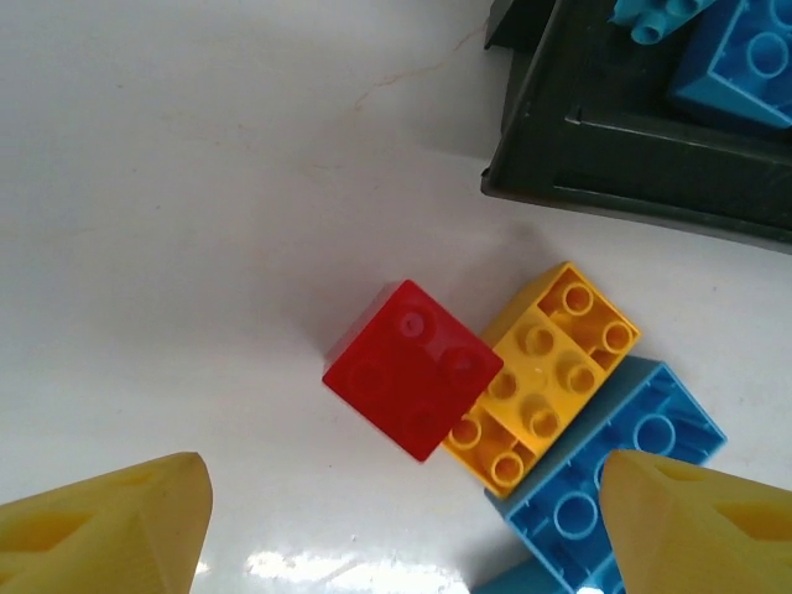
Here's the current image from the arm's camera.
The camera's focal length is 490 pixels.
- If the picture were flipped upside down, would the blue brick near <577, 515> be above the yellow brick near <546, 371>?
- yes
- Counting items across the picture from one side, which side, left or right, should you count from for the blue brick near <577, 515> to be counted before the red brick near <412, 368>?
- right
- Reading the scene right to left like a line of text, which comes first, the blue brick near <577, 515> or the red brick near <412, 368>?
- the blue brick
